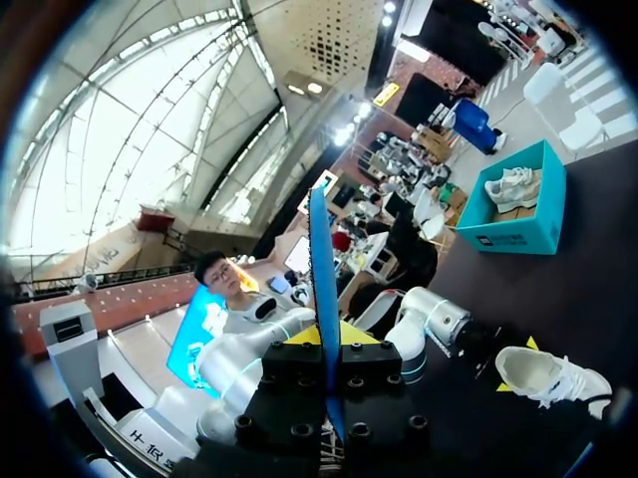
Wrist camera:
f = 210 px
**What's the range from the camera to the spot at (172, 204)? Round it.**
4.3 m

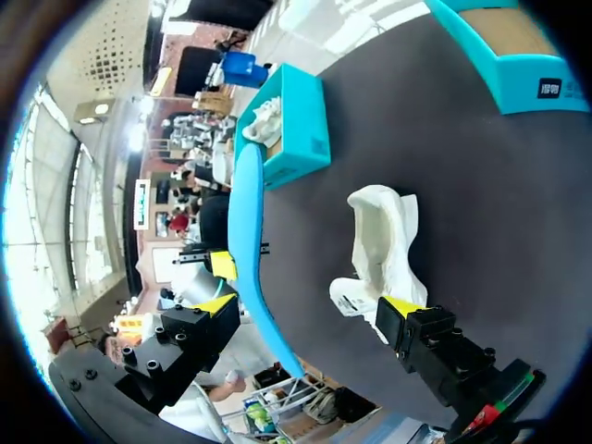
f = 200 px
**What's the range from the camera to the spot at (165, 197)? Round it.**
5.1 m

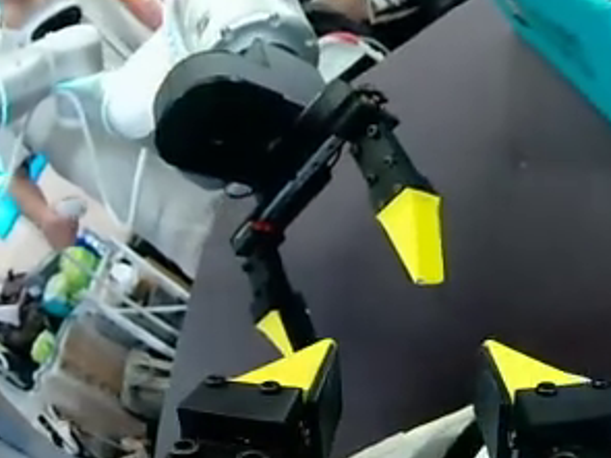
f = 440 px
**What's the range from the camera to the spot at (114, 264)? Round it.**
2.1 m

